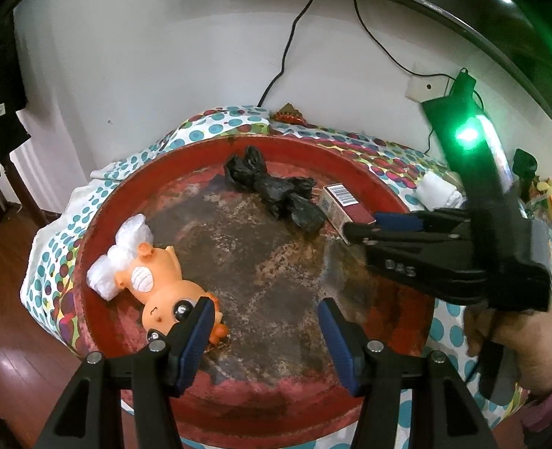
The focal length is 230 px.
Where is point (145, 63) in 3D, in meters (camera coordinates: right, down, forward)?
(-0.293, -0.382, 0.363)

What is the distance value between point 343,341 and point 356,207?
0.546 feet

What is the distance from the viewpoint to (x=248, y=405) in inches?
4.54

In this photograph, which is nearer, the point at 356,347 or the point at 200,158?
the point at 356,347

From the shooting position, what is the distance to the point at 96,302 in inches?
5.17

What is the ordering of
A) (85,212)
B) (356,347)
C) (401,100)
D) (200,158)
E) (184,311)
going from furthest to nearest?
1. (85,212)
2. (401,100)
3. (200,158)
4. (184,311)
5. (356,347)

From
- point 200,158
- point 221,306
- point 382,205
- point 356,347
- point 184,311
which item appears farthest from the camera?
point 200,158

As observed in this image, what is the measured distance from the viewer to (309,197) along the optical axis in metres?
0.261

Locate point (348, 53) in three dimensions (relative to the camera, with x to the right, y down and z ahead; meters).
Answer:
(0.139, -0.322, 0.322)

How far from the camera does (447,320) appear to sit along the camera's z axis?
0.167 metres

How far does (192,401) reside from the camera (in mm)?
111

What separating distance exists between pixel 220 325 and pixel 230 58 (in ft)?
1.522

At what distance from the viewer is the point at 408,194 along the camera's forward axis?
11.99 inches

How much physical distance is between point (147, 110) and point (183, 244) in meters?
0.459

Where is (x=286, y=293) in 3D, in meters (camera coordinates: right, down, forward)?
(0.009, 0.057, 0.181)

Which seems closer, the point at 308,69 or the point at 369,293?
the point at 369,293

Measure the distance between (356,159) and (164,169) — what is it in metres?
0.293

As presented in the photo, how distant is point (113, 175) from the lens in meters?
0.492

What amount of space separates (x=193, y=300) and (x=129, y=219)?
9.9 cm

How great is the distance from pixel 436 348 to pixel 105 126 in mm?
839

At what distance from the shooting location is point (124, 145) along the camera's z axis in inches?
20.96

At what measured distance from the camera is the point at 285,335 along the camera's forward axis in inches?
6.13
